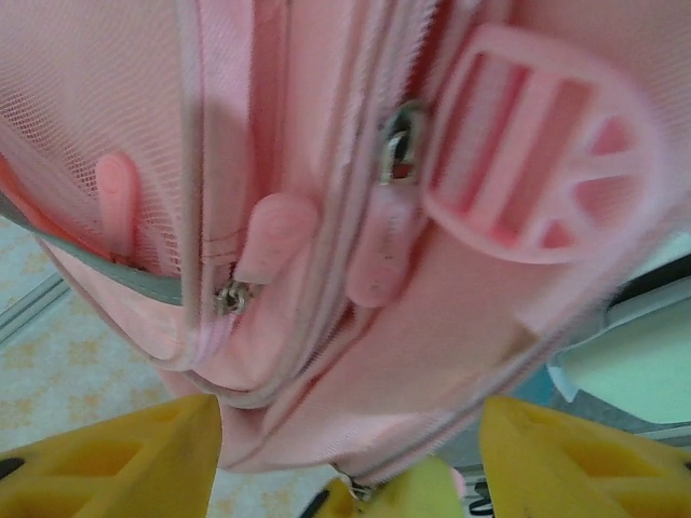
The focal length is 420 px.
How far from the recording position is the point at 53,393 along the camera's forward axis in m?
0.689

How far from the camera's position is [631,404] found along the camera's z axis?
238mm

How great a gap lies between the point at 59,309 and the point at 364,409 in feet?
2.716

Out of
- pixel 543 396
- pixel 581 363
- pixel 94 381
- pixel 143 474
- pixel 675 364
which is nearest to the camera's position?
pixel 143 474

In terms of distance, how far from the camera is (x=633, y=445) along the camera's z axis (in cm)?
6.9

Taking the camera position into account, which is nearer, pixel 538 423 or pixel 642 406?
pixel 538 423

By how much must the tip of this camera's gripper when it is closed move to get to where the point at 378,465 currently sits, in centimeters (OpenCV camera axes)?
(0.8, 2.7, 3.1)

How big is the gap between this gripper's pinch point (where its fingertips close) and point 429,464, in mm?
55

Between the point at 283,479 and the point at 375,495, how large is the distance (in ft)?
2.212

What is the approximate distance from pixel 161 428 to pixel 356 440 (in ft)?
0.208

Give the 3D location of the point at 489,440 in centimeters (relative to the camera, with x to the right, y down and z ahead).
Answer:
(2.9, 3.9, 8.7)

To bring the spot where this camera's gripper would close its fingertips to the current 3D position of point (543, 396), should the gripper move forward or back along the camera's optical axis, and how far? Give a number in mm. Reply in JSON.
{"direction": "forward", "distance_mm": 239}

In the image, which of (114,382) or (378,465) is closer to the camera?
(378,465)

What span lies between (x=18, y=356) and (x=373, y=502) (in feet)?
2.650

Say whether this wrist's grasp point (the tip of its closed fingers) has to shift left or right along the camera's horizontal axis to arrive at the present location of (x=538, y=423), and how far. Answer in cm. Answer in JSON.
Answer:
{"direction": "right", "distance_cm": 3.4}

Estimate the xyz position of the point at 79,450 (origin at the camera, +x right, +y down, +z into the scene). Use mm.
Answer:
(-45, 32, 69)

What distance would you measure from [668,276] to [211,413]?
0.211m

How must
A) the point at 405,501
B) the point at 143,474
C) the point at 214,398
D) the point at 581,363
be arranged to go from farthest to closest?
the point at 581,363, the point at 405,501, the point at 214,398, the point at 143,474

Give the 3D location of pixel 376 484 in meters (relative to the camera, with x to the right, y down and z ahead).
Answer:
(0.008, 0.071, 0.130)

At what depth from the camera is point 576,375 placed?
24.3 centimetres

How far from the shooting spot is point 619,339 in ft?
0.687

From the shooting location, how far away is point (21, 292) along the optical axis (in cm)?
71.0

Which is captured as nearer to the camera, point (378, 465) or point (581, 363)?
point (378, 465)

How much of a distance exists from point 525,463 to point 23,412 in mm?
838

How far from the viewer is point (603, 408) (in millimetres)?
314

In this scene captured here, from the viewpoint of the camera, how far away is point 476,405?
101mm

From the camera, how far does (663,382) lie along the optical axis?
21.1 cm
